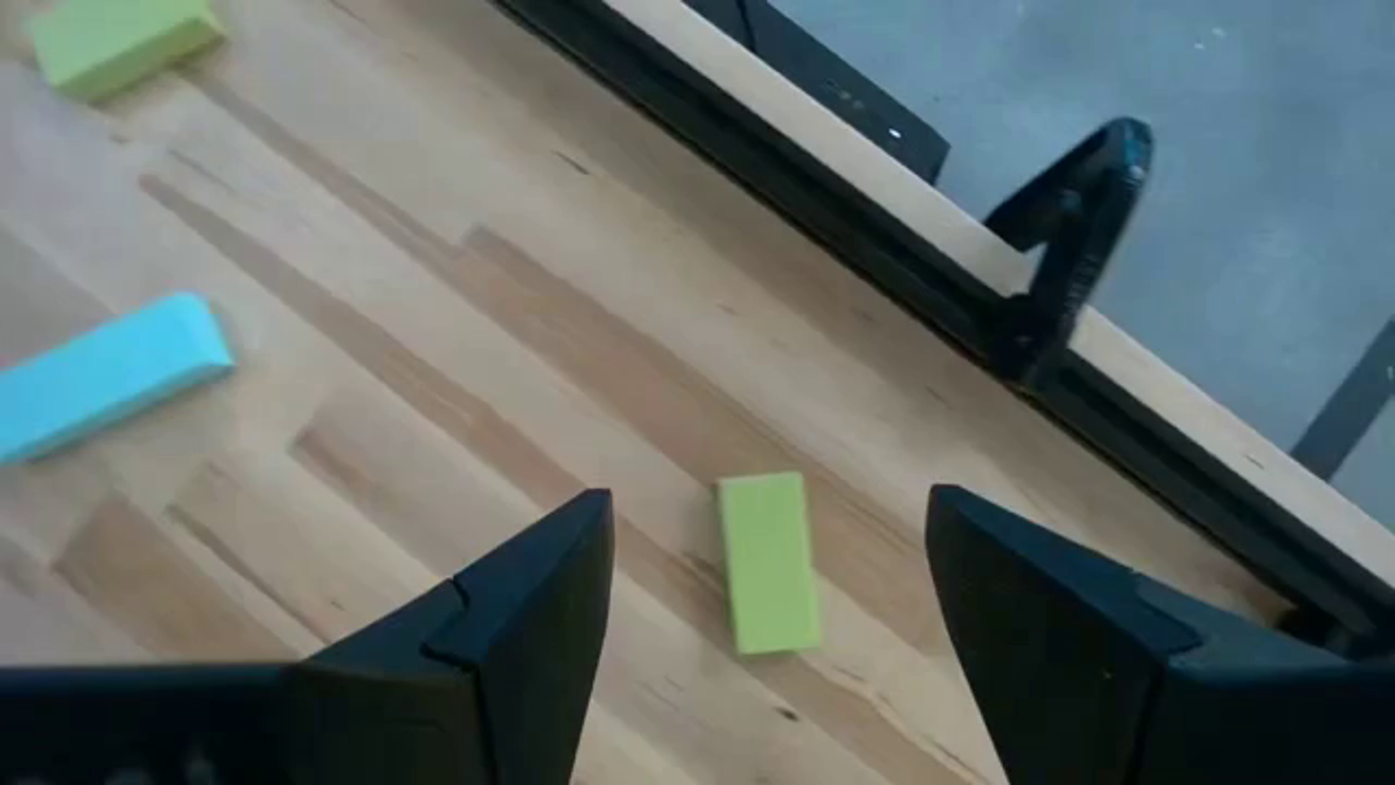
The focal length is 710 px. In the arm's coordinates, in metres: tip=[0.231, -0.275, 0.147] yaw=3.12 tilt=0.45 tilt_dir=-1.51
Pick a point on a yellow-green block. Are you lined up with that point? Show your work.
Yellow-green block: at (763, 565)
Going straight down, the gripper lands at: (757, 482)
Error right in the picture ≈ 0.003 m
Error up in the picture ≈ -0.029 m
Picture right, in the arm's axes = (cos(yaw), sin(yaw)) = (cos(3.12), sin(3.12)) = (-1.000, 0.022)
Picture up, in the arm's axes = (-sin(yaw), cos(yaw)) = (-0.022, -1.000)
Move = error right * picture right + error up * picture up = 0.003 * (-1.000, 0.022) + (-0.029) * (-0.022, -1.000) = (-0.002, 0.029) m
Goal = tip + move = (0.231, -0.275) + (-0.002, 0.029) = (0.229, -0.246) m
Distance to move = sqrt((-0.002)^2 + 0.029^2) = 0.029 m
Lined up (within 0.02 m)? 0.029 >= 0.02, so no
